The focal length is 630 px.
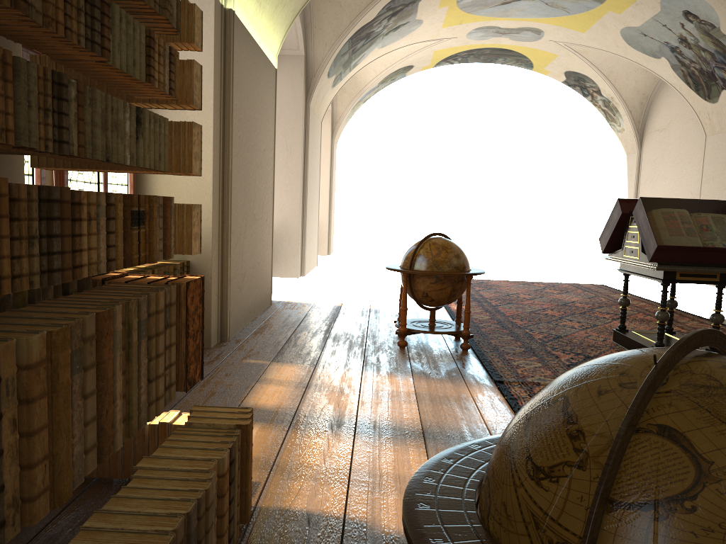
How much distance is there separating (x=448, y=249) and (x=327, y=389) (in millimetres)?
2727

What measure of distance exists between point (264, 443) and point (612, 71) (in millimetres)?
20619

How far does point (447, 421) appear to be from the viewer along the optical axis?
5120 mm

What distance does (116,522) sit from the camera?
7.20 ft

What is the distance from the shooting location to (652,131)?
2182 centimetres

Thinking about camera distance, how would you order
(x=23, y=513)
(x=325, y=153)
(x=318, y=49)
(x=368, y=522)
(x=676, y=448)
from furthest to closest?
(x=325, y=153) > (x=318, y=49) > (x=368, y=522) > (x=23, y=513) > (x=676, y=448)

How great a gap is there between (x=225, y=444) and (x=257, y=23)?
738 cm

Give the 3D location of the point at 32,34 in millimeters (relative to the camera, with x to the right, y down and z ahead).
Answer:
(-1017, -772, 1937)

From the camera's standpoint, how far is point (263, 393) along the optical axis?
5.70 meters

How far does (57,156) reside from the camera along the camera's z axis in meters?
2.31

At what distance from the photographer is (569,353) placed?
25.6ft

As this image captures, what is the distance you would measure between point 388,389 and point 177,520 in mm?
3868

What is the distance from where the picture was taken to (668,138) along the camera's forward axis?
67.5 feet

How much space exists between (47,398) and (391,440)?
10.0 feet

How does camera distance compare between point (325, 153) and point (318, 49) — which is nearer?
point (318, 49)

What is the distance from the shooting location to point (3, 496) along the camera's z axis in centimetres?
172

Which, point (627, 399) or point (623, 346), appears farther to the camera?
point (623, 346)

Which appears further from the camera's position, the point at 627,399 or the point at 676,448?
the point at 627,399

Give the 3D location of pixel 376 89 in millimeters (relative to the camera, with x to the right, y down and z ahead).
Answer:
(519, -7331, 23617)

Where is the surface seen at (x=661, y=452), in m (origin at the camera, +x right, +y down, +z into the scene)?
(0.55, 0.31, 1.17)

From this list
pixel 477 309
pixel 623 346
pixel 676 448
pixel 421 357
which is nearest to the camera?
pixel 676 448

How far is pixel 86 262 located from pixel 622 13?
17768 mm

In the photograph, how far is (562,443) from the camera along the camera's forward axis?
1299 mm
